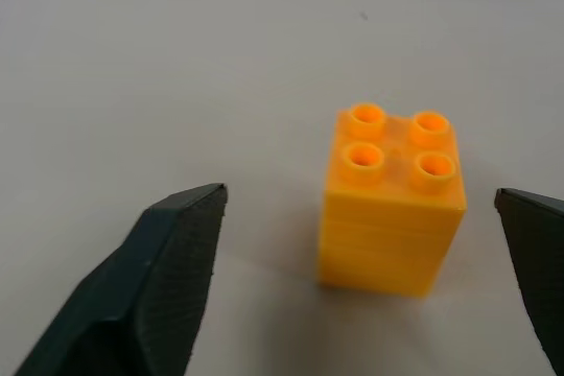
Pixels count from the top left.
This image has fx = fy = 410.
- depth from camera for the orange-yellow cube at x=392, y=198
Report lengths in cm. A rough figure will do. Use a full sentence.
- Measured from the camera, the orange-yellow cube at x=392, y=198 is 10 centimetres away.
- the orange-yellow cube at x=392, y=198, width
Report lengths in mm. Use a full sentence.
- Width-wise, the orange-yellow cube at x=392, y=198 comes in at 35 millimetres.
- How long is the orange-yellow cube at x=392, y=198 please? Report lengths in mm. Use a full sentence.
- The actual length of the orange-yellow cube at x=392, y=198 is close to 53 millimetres.
